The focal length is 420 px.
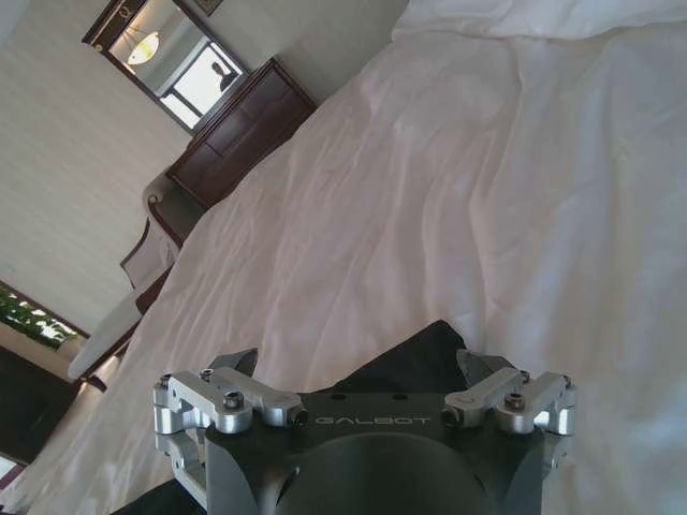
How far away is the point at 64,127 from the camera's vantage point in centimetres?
333.8

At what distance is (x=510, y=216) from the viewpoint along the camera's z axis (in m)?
0.356

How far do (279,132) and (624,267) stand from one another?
296.8 cm

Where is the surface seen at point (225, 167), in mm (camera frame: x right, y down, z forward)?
(-840, -692, 3116)

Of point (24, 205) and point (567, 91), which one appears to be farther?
point (24, 205)

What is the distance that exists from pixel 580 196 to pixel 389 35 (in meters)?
3.357

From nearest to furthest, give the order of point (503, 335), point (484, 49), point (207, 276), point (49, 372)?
point (503, 335) → point (484, 49) → point (207, 276) → point (49, 372)

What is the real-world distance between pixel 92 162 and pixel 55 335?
2272 millimetres

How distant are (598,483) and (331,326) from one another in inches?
11.53

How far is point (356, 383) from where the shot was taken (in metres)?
0.349

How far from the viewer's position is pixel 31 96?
321.4cm

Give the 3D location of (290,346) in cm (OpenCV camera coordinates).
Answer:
(-5.7, 9.9, 49.1)

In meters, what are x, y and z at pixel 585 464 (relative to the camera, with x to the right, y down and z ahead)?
(0.127, 0.104, 0.214)

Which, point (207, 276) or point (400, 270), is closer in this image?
point (400, 270)

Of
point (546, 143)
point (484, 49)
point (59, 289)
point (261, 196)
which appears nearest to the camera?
point (546, 143)

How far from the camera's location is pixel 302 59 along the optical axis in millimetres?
3253

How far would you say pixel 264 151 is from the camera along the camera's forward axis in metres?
3.065

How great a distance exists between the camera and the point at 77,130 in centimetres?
335.5

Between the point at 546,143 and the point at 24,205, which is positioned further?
the point at 24,205

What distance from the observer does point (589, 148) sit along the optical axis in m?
0.337

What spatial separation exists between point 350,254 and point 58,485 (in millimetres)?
624

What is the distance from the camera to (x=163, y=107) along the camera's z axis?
10.750 ft

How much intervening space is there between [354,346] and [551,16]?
49.4cm
